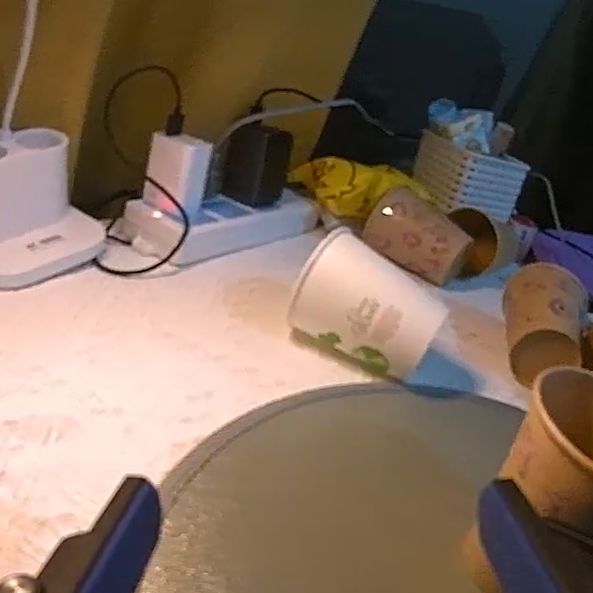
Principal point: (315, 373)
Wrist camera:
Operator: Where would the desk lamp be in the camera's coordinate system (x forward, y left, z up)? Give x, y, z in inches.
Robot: (12.3, 7.9, 3.2)
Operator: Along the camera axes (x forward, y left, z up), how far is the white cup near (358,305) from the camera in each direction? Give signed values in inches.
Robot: (11.3, -1.0, 1.1)
